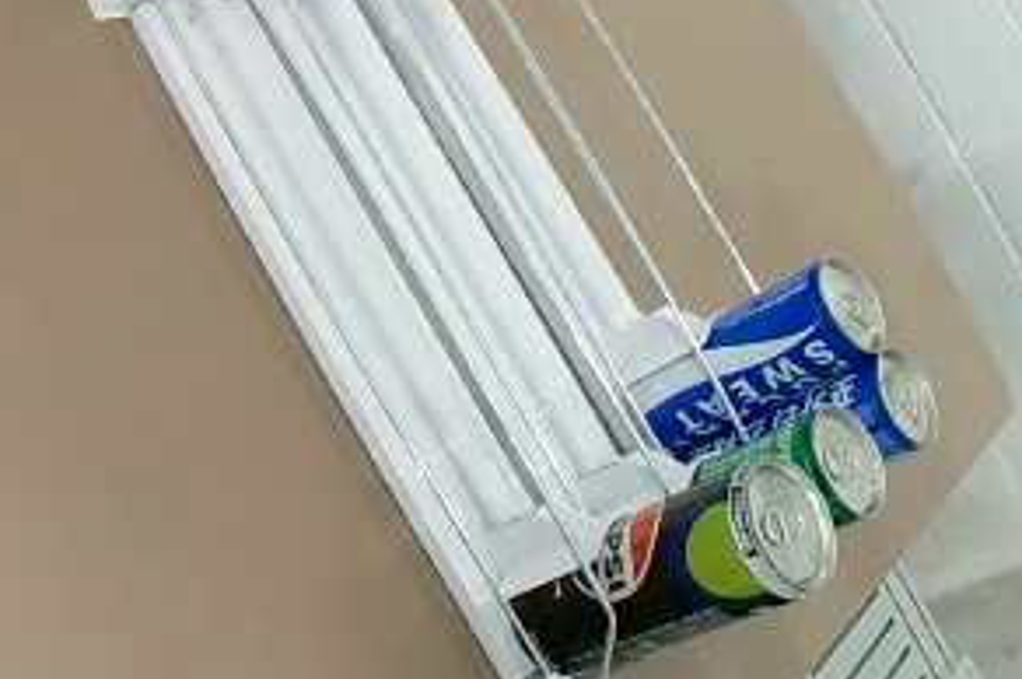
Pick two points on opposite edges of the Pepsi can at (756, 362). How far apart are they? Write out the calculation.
Real span ~ 13.4 cm
Edges: (652, 432), (871, 286)
Span in the image = sqrt((871 - 652)**2 + (432 - 286)**2) = 263 px
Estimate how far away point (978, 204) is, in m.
2.00
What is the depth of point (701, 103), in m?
0.87
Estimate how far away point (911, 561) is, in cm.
226.5
